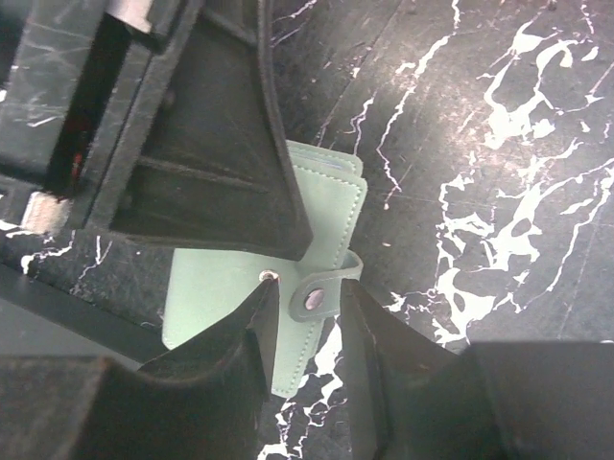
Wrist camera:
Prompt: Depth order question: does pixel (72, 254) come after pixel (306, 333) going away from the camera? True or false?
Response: True

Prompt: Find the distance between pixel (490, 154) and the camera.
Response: 0.172 m

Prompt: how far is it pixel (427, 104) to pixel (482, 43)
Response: 0.030 m

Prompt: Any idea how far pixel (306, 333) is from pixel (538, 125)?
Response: 0.128 m

